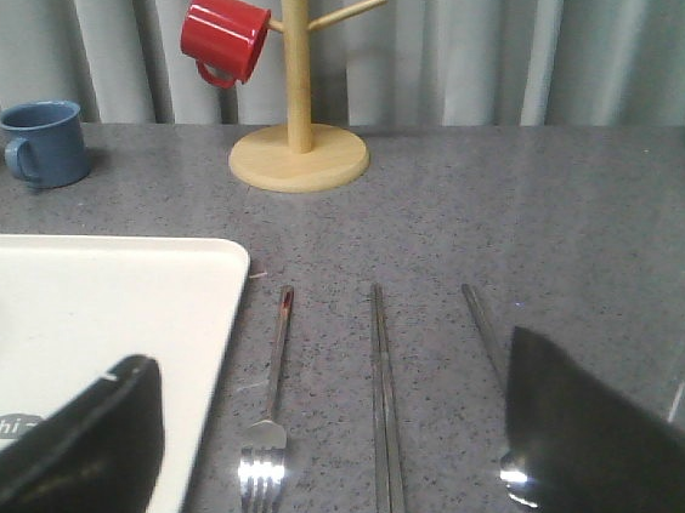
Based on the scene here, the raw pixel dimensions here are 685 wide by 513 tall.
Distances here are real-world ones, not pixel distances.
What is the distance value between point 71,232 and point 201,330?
0.188 metres

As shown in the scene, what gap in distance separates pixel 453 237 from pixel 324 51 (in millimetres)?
308

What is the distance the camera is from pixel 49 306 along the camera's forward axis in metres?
0.435

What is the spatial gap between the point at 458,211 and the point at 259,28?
0.829 ft

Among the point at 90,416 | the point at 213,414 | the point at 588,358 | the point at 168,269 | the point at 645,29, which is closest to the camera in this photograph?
the point at 90,416

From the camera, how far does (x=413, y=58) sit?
691 millimetres

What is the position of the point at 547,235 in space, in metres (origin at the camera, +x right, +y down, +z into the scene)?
(0.174, -0.018, 0.515)

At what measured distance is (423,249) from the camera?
49.9cm

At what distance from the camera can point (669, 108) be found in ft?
2.321

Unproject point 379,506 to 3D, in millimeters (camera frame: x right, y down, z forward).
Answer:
(19, 126, 312)

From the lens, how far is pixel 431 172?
613 mm

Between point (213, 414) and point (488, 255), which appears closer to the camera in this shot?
point (213, 414)

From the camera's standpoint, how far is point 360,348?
1.327ft

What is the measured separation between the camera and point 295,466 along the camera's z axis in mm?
331

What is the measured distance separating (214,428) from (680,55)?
0.645 m

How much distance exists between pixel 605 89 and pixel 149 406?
71.0 cm

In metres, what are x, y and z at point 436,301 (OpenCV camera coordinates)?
(0.069, 0.033, 0.445)

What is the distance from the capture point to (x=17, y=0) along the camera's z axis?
66.2cm

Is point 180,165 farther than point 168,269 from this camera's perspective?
Yes

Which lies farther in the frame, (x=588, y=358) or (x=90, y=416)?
(x=588, y=358)

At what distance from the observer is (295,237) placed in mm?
514

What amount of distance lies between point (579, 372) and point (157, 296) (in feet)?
1.268

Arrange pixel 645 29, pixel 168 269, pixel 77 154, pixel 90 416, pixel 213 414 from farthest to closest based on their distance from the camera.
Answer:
1. pixel 645 29
2. pixel 77 154
3. pixel 168 269
4. pixel 213 414
5. pixel 90 416
